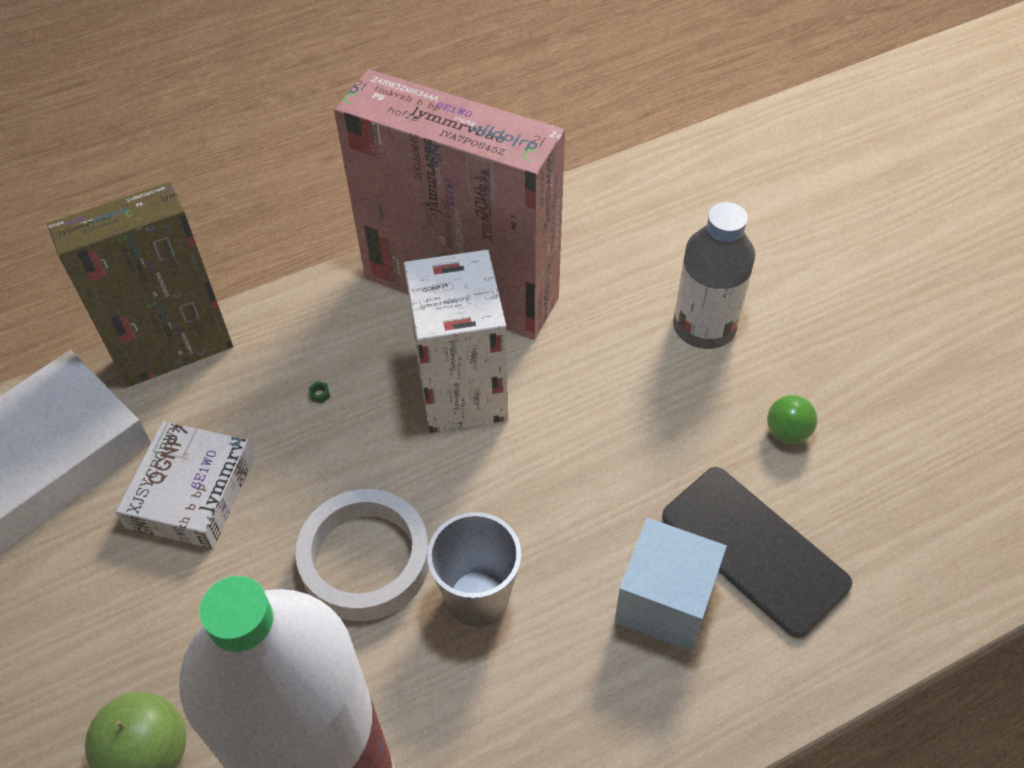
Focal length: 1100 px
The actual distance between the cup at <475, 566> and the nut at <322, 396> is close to 206 millimeters.
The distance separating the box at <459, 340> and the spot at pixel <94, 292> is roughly 285 millimeters.
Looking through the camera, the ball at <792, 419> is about 870 millimeters away.
